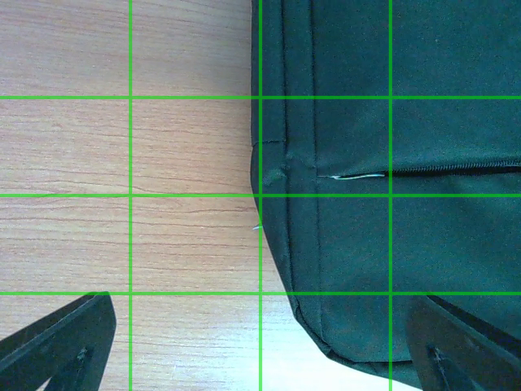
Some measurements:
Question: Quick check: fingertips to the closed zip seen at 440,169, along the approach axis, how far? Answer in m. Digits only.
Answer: 0.106

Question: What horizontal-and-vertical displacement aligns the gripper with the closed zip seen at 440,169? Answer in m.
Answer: right: 0.107, up: 0.007

